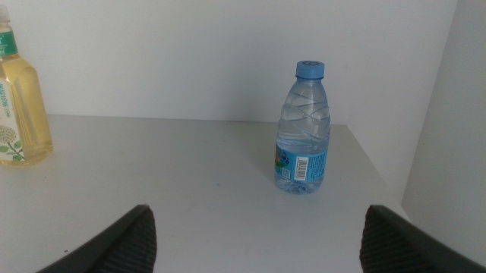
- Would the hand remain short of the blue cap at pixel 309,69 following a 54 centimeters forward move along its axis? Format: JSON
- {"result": false}
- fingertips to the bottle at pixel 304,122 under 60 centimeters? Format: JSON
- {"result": true}
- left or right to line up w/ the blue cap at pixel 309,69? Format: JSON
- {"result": "right"}
